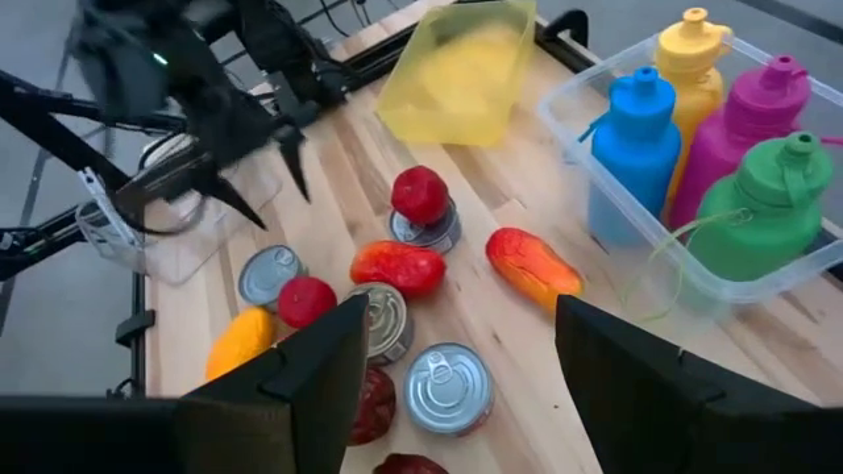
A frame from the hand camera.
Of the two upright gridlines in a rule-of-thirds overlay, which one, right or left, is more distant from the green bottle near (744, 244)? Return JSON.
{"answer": "left"}

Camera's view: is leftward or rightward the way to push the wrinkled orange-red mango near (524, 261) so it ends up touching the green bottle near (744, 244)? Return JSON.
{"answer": "rightward"}

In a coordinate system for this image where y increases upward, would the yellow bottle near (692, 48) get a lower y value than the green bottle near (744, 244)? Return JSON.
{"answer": "no"}

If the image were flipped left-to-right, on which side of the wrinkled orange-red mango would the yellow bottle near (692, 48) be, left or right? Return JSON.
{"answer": "left"}

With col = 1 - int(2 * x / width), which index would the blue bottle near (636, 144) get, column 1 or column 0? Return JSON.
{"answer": "column 0"}

